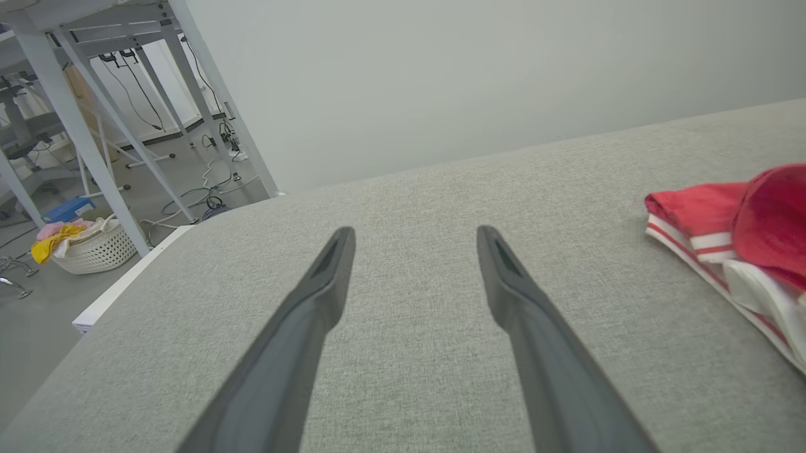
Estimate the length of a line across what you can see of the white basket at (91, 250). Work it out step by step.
True size ~ 15.8 cm
Endpoints: (80, 232), (105, 271)
Apparent size = sqrt((105 - 80)**2 + (271 - 232)**2) = 46 px
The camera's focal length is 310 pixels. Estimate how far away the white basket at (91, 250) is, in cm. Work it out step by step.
Distance from the camera = focal length * true size / apparent size = 310 * 15.8 / 46 = 106.5 cm
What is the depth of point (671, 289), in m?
0.182
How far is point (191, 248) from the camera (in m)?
0.373
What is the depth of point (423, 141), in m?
0.636
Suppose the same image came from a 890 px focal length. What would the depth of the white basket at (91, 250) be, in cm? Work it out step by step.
Distance from the camera = focal length * true size / apparent size = 890 * 15.8 / 46 = 305.7 cm
